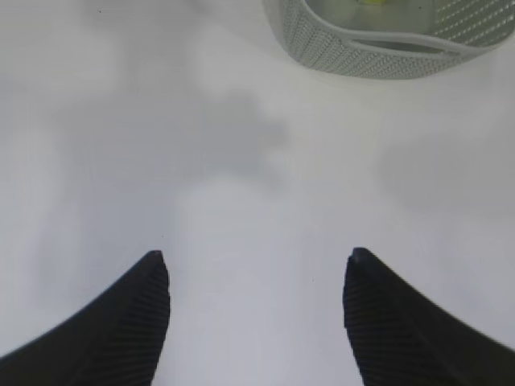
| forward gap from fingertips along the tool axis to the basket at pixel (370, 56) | 6 inches. |
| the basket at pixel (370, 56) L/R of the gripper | Right. |
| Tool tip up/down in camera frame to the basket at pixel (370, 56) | Up. |
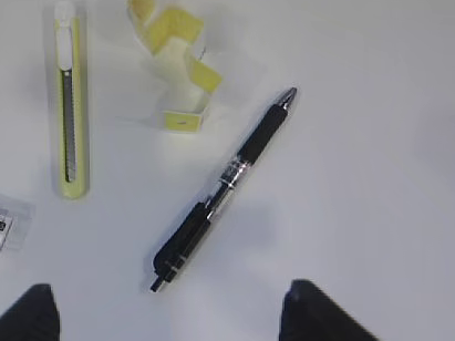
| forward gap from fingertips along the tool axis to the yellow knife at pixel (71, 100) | 9 inches. |
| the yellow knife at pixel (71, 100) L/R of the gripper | Left. |
